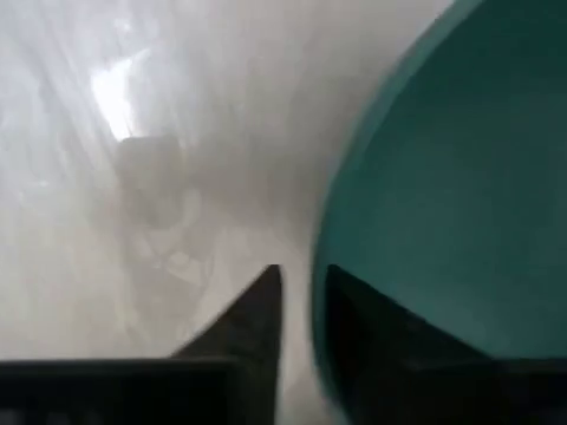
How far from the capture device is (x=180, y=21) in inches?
5.31

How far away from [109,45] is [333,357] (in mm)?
126

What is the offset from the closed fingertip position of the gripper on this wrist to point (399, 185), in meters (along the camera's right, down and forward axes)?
(0.028, -0.028, 0.002)

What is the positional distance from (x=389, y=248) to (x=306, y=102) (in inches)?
2.67

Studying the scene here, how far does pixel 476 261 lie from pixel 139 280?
126 mm

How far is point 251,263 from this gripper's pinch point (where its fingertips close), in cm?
5.6

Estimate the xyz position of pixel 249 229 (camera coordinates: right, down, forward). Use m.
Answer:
(-0.014, 0.007, 0.158)

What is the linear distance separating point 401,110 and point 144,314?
12.8 centimetres

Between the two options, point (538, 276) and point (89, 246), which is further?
point (89, 246)

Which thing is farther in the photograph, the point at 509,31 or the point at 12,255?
the point at 12,255

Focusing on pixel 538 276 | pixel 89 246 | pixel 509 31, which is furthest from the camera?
pixel 89 246

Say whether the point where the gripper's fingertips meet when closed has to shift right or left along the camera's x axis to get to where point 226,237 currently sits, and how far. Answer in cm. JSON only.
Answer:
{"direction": "left", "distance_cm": 2.9}

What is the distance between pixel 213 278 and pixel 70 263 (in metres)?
0.058

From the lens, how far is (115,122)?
5.48 inches

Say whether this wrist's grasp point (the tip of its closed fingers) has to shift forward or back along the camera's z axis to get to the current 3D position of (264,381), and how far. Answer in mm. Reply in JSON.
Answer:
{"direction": "back", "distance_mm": 54}

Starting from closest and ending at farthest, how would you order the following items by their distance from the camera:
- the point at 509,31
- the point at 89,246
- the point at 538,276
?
1. the point at 509,31
2. the point at 538,276
3. the point at 89,246

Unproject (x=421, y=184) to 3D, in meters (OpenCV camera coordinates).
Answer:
(0.040, -0.008, 0.114)

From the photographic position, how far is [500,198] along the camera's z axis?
12.1 cm

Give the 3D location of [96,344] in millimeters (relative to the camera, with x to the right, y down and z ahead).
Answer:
(-81, 57, 160)

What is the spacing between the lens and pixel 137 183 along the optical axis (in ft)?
0.479

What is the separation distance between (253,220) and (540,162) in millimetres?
100

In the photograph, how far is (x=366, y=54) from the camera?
0.488 ft

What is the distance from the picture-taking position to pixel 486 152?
116mm

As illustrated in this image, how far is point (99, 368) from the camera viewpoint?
34 mm

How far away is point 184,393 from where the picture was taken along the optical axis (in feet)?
0.114

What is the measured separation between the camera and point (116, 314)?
0.158 metres
